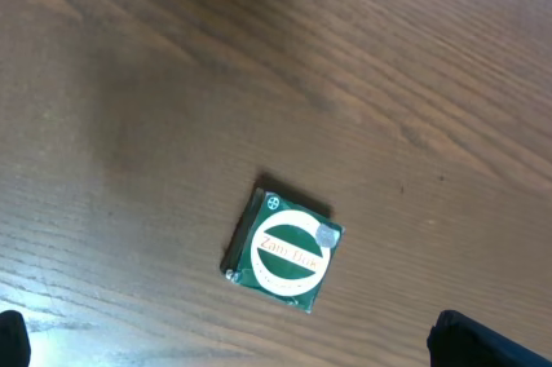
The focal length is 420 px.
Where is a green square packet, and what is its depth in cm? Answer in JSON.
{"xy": [287, 238], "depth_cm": 26.9}
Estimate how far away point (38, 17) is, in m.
0.249
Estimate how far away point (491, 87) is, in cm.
35.1
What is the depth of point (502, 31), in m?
0.354
